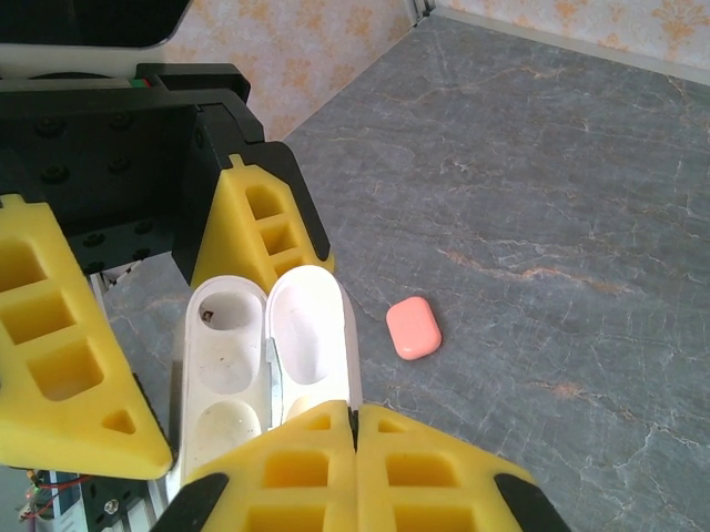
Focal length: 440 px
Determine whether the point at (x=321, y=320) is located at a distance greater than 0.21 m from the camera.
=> No
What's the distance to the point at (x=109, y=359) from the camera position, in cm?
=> Approximately 8.8 cm.
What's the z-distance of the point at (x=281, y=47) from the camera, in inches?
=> Somewhere near 27.2 in.
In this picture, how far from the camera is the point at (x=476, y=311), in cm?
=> It's about 41.3 cm away.
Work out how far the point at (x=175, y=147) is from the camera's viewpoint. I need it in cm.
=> 13.2 cm from the camera.
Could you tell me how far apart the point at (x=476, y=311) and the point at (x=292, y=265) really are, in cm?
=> Around 32.1 cm.
